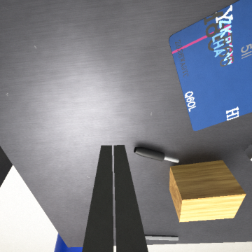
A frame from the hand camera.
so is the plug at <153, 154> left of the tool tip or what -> no
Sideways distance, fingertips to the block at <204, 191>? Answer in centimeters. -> Estimate: 8.5 centimeters right.
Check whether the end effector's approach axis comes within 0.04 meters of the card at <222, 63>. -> no
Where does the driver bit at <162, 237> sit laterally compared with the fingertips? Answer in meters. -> Approximately 0.089 meters right.
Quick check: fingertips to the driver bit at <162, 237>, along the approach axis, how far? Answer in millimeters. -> Roughly 53 millimeters ahead of the tips.
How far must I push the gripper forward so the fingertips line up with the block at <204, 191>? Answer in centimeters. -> Around 2.2 centimeters forward.
